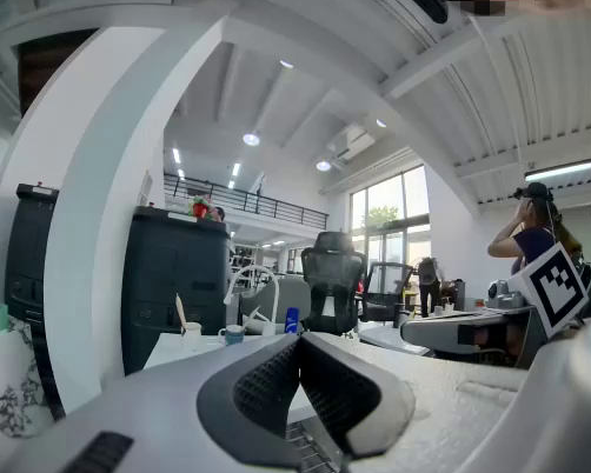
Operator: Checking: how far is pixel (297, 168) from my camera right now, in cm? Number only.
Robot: 684.6
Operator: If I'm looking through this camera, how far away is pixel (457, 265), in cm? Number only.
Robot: 327.0
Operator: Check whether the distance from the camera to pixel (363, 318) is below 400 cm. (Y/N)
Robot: Y
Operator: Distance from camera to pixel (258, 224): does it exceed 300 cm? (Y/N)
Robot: Y
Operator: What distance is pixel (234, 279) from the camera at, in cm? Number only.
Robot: 70.5
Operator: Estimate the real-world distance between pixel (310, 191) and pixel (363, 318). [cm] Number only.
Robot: 634.5
